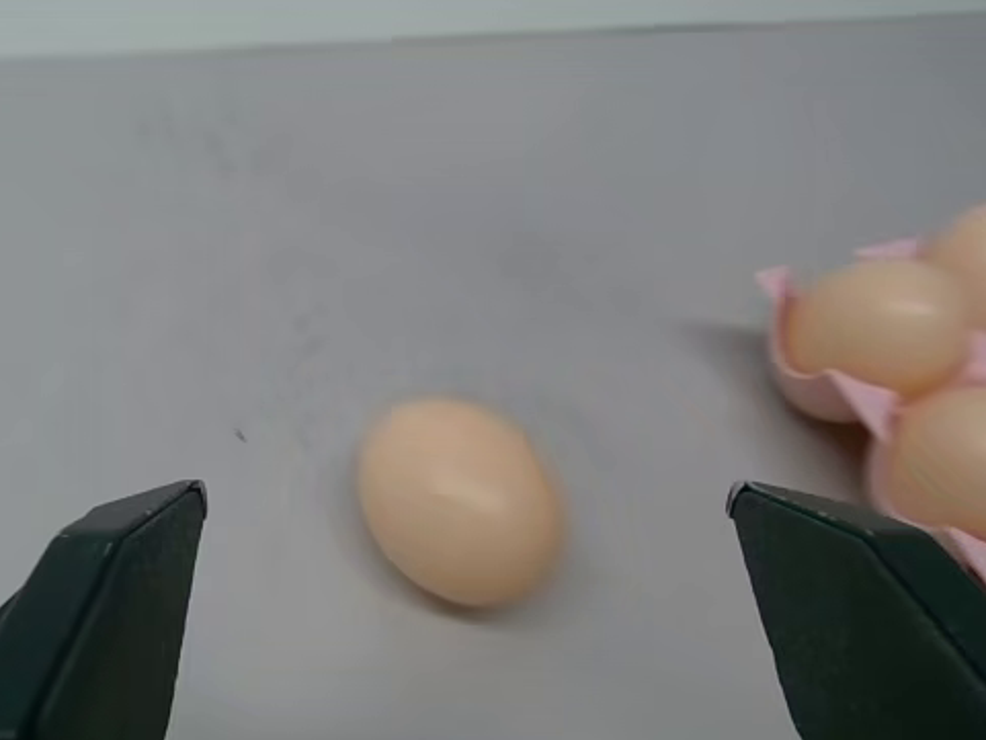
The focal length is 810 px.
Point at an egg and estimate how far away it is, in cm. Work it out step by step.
Location: (462, 503)
Edge pixels: (398, 407), (520, 596)
Size in pixels = √((520 − 398)² + (596 − 407)²) = 225 px
Actual size ≈ 4.6 cm
Distance = focal length × actual size ÷ size in pixels = 810 × 4.6 ÷ 225 = 16.6 cm
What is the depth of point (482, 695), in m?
0.154
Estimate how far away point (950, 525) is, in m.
0.173
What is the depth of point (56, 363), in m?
0.197
